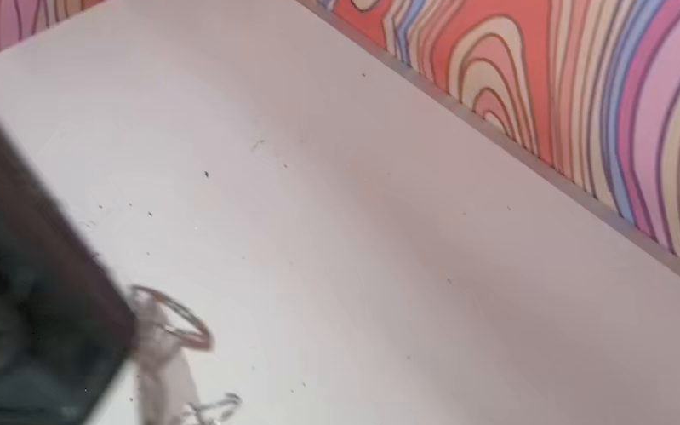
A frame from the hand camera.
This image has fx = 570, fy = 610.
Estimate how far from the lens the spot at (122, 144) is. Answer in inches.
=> 23 inches
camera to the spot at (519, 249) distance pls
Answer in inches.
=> 24 inches
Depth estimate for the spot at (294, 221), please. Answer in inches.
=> 22 inches
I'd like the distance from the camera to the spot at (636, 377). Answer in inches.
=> 21 inches
